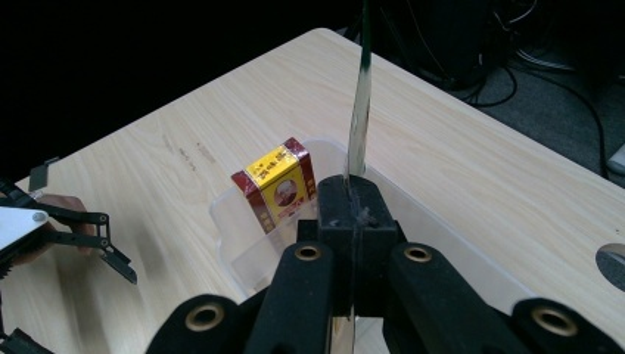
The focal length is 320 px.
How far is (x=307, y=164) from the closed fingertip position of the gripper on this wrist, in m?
0.139

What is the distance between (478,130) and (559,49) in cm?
141.1

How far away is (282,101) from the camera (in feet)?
1.584

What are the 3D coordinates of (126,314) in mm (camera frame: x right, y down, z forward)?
(-185, 137, 317)

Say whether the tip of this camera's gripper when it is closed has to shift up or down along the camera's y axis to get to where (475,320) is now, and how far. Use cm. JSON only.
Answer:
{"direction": "down", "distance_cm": 1.7}

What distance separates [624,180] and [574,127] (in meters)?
0.260

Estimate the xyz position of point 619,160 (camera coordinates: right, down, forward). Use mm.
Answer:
(1026, -57, 1063)

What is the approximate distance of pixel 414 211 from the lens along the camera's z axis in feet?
0.827

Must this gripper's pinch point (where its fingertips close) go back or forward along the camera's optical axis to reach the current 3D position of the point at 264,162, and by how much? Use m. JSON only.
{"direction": "forward", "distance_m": 0.130}

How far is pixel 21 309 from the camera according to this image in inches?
13.16

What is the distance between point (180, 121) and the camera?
48.3 centimetres

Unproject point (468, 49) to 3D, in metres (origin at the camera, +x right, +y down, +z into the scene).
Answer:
(0.618, -0.506, 1.263)

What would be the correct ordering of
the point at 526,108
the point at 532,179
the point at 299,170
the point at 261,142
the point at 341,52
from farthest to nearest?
the point at 526,108 > the point at 341,52 > the point at 261,142 > the point at 532,179 > the point at 299,170

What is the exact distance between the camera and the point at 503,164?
368 mm

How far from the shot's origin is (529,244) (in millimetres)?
309

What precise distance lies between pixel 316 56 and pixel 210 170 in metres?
0.271

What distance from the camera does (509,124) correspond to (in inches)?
49.69

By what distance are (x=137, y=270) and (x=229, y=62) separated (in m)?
0.745

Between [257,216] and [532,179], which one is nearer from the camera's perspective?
[257,216]

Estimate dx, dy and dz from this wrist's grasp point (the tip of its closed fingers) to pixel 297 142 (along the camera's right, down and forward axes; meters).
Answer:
(-0.020, -0.033, 0.136)

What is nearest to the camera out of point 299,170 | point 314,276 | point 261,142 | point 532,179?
point 314,276

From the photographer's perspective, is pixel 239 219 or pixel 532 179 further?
pixel 532 179

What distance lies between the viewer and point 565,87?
1347 millimetres

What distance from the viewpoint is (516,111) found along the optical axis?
4.276 ft

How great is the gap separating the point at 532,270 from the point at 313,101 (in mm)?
336

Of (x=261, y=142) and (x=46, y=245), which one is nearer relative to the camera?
(x=46, y=245)

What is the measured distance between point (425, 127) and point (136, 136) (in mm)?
413
